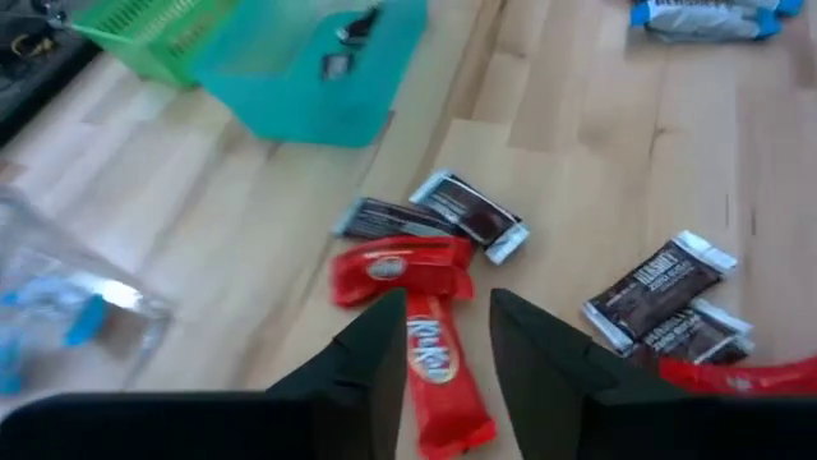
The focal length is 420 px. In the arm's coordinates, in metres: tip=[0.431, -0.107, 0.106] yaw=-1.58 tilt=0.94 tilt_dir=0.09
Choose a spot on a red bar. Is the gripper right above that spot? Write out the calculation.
Red bar: at (428, 337)
Going straight down, the gripper lands at: (462, 390)
Gap right in the image ≈ -0.015 m
Gap up in the image ≈ 0.025 m
Image right, in the arm's axes = (cos(yaw), sin(yaw)) = (cos(-1.58), sin(-1.58)) = (-0.009, -1.000)
Image up, in the arm's axes = (-sin(yaw), cos(yaw)) = (1.000, -0.009)
Move = gap right × image right + gap up × image up = -0.015 × (-0.009, -1.000) + 0.025 × (1.000, -0.009) = (0.025, 0.015) m
New position = tip + move = (0.431, -0.107) + (0.025, 0.015) = (0.456, -0.092) m
Length of the move = √(0.025² + 0.015²) = 0.029 m
Lined up (within 0.02 m)? 0.029 ≥ 0.02, so no
